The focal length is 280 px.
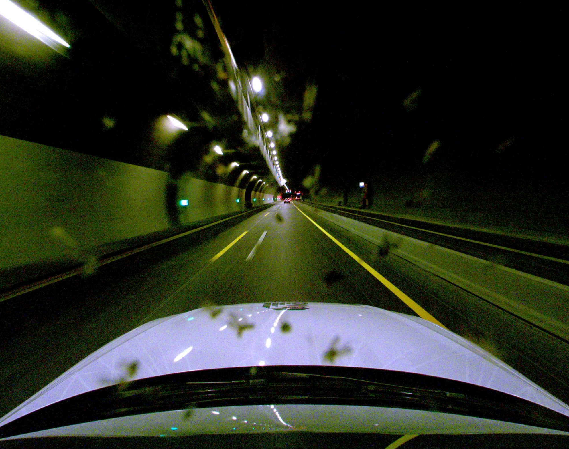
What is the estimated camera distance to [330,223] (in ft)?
55.5

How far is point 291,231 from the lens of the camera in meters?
12.6

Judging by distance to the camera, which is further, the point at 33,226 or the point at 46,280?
the point at 33,226

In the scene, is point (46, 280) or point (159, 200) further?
point (159, 200)

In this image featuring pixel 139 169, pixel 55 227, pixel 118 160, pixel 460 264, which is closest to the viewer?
pixel 460 264

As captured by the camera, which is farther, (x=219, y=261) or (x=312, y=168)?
(x=312, y=168)

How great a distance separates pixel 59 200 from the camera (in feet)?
25.9

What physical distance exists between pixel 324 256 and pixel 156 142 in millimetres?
9431

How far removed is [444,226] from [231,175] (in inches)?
823

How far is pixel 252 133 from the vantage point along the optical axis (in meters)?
14.3

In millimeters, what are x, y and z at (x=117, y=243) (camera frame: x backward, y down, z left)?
(-9612, 626, 5758)

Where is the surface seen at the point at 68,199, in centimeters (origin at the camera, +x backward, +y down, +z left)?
(-831, -74, 653)

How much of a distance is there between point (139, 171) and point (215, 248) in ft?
20.0

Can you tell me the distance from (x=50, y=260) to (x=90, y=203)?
289 cm

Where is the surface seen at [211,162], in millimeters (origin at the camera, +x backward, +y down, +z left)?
(-20607, -4636, 5534)

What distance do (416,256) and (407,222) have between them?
37.5 feet

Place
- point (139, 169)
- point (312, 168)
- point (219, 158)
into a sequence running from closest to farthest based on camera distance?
point (139, 169) < point (219, 158) < point (312, 168)

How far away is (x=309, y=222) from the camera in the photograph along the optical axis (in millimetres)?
17511

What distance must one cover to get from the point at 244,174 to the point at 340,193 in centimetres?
2379

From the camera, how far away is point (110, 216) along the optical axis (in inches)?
404

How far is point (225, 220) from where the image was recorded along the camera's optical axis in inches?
801

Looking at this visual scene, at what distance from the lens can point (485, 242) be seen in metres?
9.05

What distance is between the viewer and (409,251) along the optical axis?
21.7 ft
